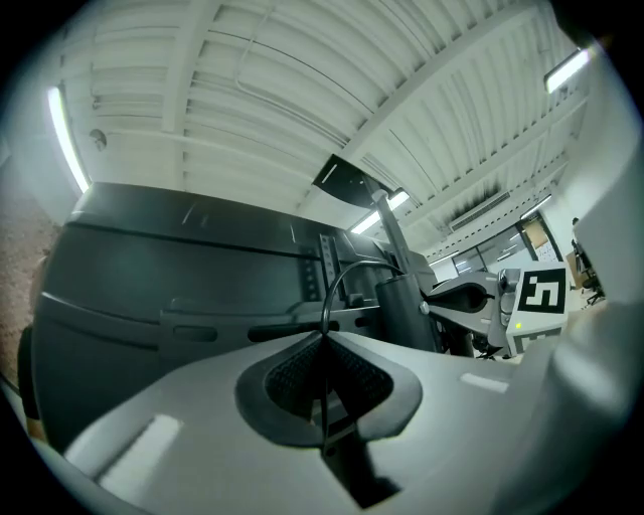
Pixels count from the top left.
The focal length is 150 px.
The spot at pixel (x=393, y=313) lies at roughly 6 in from the camera.
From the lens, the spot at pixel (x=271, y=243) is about 10 in away.
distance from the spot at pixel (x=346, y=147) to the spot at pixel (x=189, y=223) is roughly 59 in
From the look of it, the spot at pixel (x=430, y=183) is 69 in from the camera.
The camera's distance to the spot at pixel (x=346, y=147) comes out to 48 in.
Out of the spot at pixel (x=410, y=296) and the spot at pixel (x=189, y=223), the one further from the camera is the spot at pixel (x=189, y=223).
